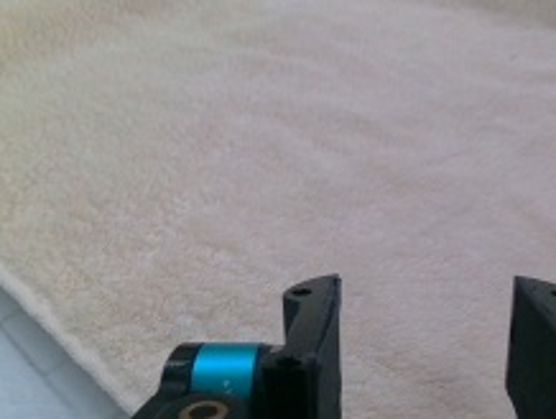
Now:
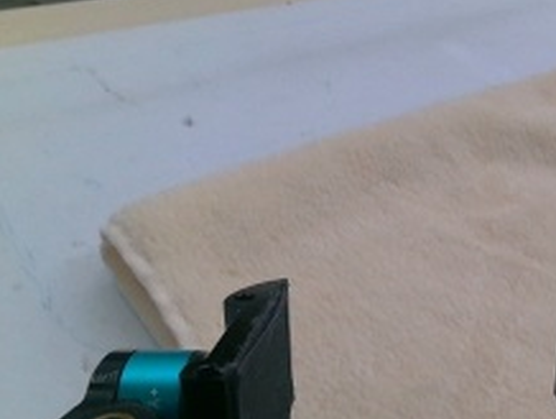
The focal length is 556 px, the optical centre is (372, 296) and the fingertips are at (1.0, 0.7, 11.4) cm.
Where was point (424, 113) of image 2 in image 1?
out of view
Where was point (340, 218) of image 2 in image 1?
[77, 44]
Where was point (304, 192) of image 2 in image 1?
[32, 25]
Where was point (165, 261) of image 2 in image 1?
out of view
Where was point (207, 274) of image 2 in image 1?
out of view
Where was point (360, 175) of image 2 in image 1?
[99, 7]
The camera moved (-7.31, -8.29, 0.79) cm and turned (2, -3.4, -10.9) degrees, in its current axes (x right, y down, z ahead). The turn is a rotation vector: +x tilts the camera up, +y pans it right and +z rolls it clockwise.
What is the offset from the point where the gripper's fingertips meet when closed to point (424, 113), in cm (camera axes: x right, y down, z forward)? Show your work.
Match in image 1: out of view, so can't triangulate
Depth by eye ≈ 27.0 cm
Right of the camera = (x - centre x) * depth / focal length = (424 - 372) * 27.0 / 556 = 2.5 cm
Down from the camera = (y - centre y) * depth / focal length = (113 - 296) * 27.0 / 556 = -8.9 cm
Offset = (right, down, depth) - fingertips = (2.5, -8.9, 27.0) - (1.0, 0.7, 11.4) = (1.5, -9.6, 15.6) cm
Between the fingers? no
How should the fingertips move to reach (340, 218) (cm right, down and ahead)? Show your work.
Match in image 1: (77, 44)
Lens distortion: small
Without the rotation = (77, 44) rotated by (-2, 3.4, 10.9) degrees = (170, 27)
Shift in y = 27 - 218 = -191 px
Pixels from centre = 27 - 296 = -269 px
Depth = (focal length * move down - pixels from centre * move ahead) / shift = (556 * (-8.29) - (-269) * 0.79) / (-191) = (-4609.24 - (-212.51)) / (-191) = -4396.73 / (-191) = 23.0 cm
Right of the camera = (x - centre x) * depth / focal length = (340 - 372) * 23.0 / 556 = -1.3 cm
Down from the camera = (y - centre y) * depth / focal length = (218 - 296) * 23.0 / 556 = -3.2 cm
Offset = (right, down, depth) - fingertips = (-1.3, -3.2, 23.0) - (1.0, 0.7, 11.4) = (-2.3, -3.9, 11.6) cm
Between the fingers? no
